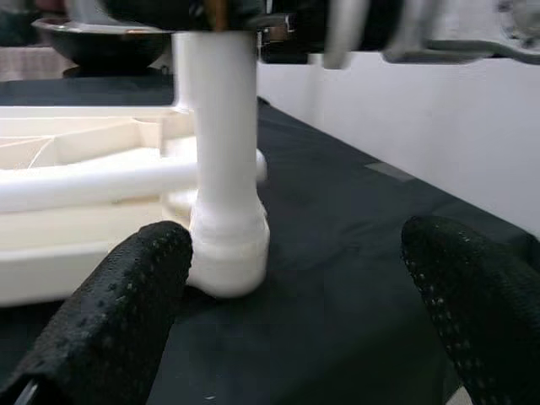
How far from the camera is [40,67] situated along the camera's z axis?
0.964m

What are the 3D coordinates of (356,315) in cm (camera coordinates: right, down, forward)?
(6.2, 8.2, 25.4)

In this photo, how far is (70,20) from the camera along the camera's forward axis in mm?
881

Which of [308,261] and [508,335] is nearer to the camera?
[508,335]

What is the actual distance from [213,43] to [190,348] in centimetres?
17.7

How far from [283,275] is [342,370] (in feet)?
0.280

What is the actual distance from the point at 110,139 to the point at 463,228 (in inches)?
14.30

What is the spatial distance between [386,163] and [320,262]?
0.903 feet

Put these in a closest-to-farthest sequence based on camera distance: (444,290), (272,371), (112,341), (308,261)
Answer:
(112,341) < (444,290) < (272,371) < (308,261)

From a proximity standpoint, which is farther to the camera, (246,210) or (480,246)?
(246,210)

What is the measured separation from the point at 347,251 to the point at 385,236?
0.054 m

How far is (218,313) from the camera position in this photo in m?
0.240

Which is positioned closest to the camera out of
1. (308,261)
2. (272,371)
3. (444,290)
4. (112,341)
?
(112,341)

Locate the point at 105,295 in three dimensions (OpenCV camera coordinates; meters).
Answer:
(-0.030, 0.017, 0.063)

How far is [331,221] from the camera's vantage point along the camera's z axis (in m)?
0.367

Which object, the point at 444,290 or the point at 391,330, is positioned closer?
the point at 444,290

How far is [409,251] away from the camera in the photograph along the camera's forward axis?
0.096 meters

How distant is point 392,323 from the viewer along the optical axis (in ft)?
0.829

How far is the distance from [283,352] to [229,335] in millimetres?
37

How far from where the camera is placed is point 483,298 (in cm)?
6.9

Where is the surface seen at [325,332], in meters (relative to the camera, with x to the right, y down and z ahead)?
(0.037, 0.088, 0.238)

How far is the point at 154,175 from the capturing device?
23.3 centimetres

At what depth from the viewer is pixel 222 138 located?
19.5 centimetres
